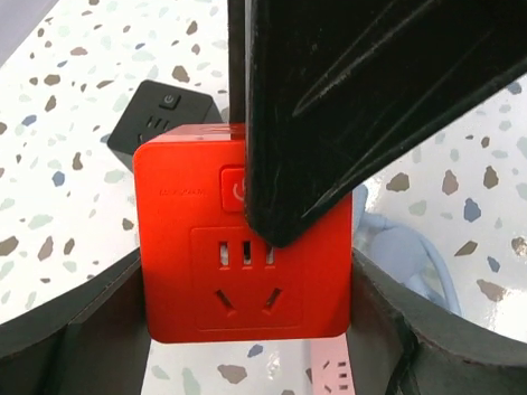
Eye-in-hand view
To back away from the black cube socket at column 158, row 107, should the gripper move toward the right or left side of the image?
Answer:
Right.
If this photo were rotated 360 degrees, which side would the black cube socket at column 158, row 107 be on, left or right?
Answer:
Left.
If the robot turns its camera a little to the left, does the pale blue power strip at column 398, row 250 move toward the middle of the view?
Answer:
No.
If the camera faces along -z, as in OpenGL, which would have the smaller z coordinate, the black cube socket at column 158, row 107 or the red plastic cube socket at column 217, row 285?
Answer:
The black cube socket.
If the pale blue power strip at column 398, row 250 were moved to the other side of the red plastic cube socket at column 217, row 285, which way would it travel in the picture, right or left?
Answer:
Left.
Reading the picture as a north-up map, is the red plastic cube socket at column 217, row 285 further north than the black cube socket at column 158, row 107?
Answer:
No.
